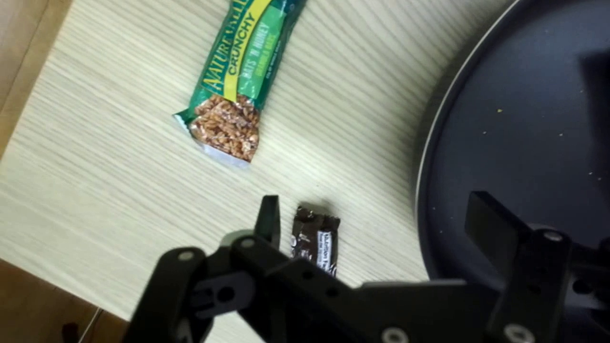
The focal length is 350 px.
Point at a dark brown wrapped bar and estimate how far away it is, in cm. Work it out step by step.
Position in the image: (314, 238)
Edges: (291, 238), (337, 241)
Apparent size = sqrt((337 - 291)^2 + (241 - 238)^2) = 46 px
Real size ≈ 3.3 cm
Depth = focal length * real size / apparent size = 350 * 3.3 / 46 = 25.1 cm
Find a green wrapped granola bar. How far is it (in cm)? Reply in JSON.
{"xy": [238, 81], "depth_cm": 20.5}
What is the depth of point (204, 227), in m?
0.262
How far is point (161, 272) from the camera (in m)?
0.098
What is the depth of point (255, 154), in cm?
24.6
